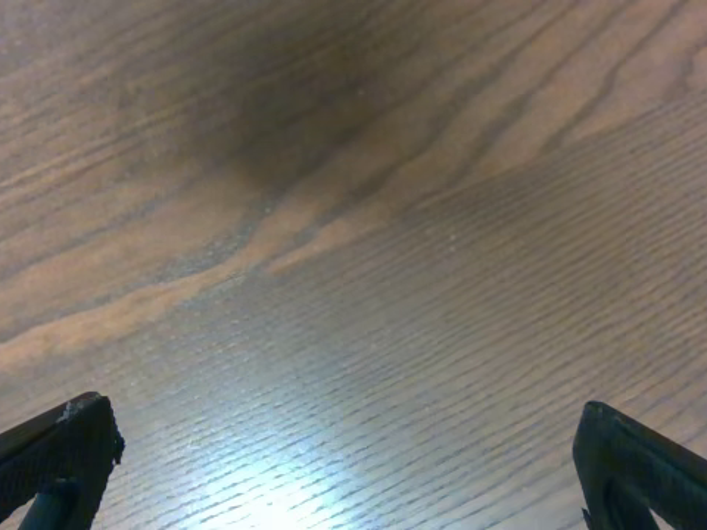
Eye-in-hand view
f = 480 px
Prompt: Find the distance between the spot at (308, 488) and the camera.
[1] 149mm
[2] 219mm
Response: [2]

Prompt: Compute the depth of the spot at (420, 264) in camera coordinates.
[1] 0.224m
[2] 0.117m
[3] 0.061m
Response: [1]

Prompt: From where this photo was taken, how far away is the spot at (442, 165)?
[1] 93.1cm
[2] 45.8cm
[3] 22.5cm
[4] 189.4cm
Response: [3]

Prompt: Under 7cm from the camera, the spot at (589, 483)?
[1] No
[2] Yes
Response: [1]

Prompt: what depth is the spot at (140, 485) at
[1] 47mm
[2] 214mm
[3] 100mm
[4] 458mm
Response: [2]

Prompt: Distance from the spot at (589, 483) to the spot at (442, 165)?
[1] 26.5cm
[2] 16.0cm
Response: [2]

